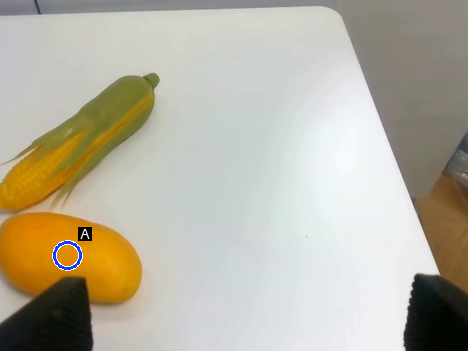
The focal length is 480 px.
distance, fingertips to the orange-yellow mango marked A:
26.9 centimetres.
